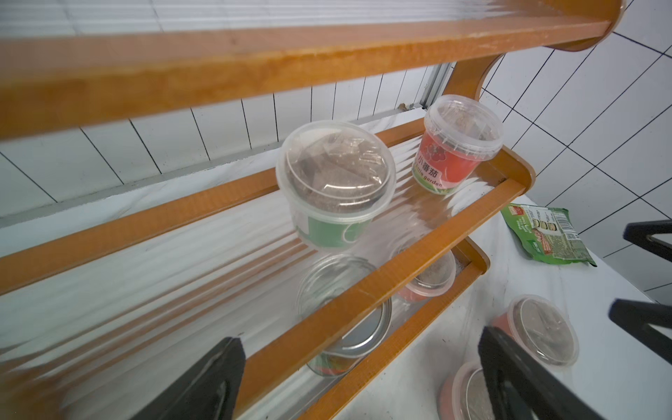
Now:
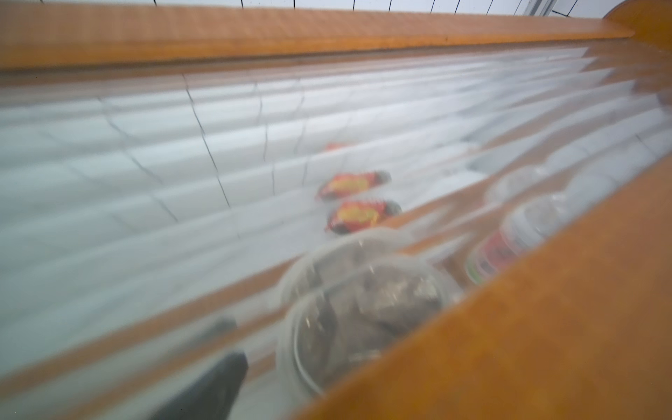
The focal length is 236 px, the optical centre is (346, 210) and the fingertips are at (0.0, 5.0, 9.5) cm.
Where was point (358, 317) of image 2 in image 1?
[327, 159]
